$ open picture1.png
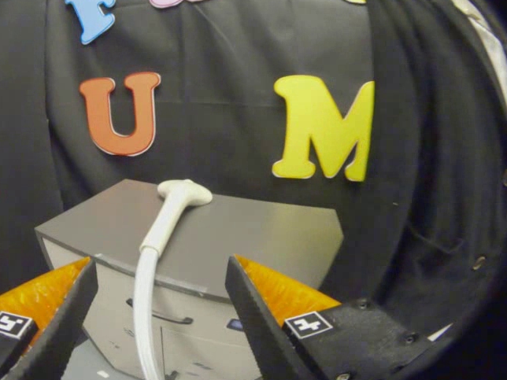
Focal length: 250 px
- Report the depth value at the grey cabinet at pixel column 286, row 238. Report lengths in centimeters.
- 39.8 centimeters
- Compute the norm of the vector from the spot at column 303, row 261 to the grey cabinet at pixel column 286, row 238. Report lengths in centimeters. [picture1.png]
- 6.4 centimeters
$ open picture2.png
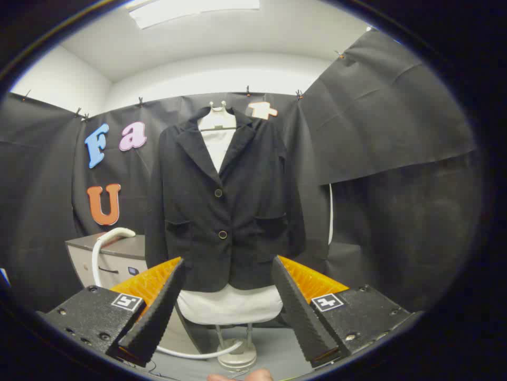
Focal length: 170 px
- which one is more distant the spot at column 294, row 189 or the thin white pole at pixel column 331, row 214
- The thin white pole at pixel column 331, row 214
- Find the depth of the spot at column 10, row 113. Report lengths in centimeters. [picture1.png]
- 49.3 centimeters
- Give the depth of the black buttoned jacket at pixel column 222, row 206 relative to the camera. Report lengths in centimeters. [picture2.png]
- 44.3 centimeters
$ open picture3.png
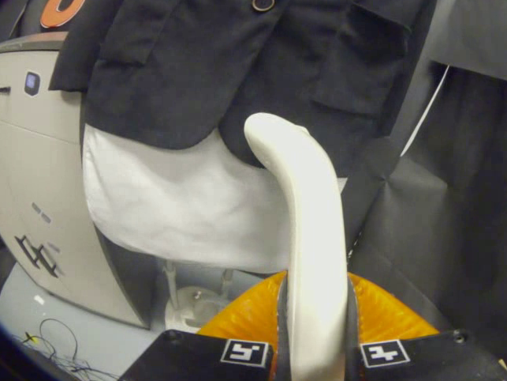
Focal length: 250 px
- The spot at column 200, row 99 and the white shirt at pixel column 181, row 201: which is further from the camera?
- The white shirt at pixel column 181, row 201
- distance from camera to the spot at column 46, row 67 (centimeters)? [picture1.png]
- 56.5 centimeters
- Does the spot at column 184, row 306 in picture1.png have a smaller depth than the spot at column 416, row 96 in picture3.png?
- Yes
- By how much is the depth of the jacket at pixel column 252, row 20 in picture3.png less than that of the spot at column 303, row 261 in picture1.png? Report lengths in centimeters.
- 13.8 centimeters
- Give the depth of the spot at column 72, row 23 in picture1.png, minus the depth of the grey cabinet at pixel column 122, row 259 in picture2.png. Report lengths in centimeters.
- 14.5 centimeters
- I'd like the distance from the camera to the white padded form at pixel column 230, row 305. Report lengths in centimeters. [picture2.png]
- 38.2 centimeters
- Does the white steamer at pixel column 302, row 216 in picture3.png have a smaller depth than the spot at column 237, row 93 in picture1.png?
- Yes
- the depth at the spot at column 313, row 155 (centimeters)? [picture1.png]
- 64.5 centimeters
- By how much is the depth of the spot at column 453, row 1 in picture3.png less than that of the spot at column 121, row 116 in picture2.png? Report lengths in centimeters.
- 41.9 centimeters
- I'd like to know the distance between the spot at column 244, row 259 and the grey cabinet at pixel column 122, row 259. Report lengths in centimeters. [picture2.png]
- 40.0 centimeters
